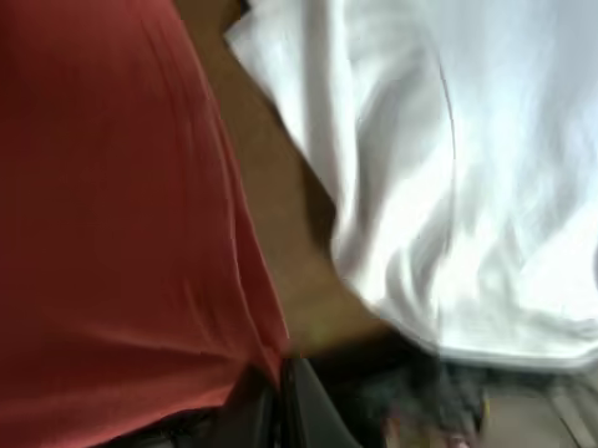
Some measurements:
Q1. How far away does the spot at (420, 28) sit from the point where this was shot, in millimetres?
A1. About 163 millimetres

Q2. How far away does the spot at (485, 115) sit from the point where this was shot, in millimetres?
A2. About 174 millimetres

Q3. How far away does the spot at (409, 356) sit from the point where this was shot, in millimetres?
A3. About 311 millimetres

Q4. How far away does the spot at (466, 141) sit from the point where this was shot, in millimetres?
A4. About 181 millimetres

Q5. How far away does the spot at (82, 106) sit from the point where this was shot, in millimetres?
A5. About 162 millimetres

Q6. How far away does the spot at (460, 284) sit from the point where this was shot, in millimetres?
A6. About 218 millimetres

